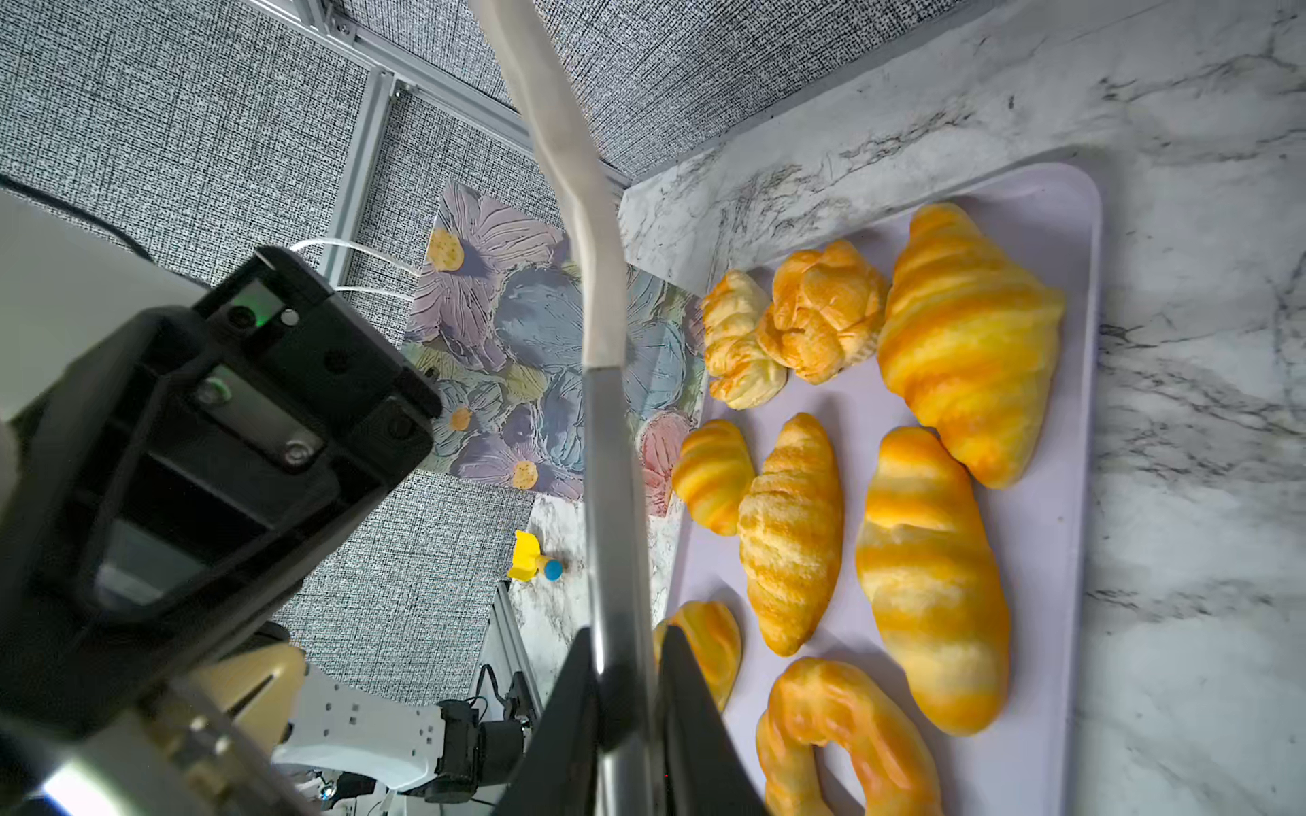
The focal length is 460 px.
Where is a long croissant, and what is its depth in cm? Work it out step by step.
Location: (791, 508)
Edges: (739, 534), (842, 534)
Apparent size = 842 − 739 = 103 px
Actual size ≈ 6.1 cm
Depth = focal length × actual size / apparent size = 460 × 6.1 / 103 = 27.2 cm
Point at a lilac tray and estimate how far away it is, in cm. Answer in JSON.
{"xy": [1036, 208], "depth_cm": 23.6}
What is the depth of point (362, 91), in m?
0.671
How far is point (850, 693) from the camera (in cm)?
23.8
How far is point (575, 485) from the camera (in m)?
0.418
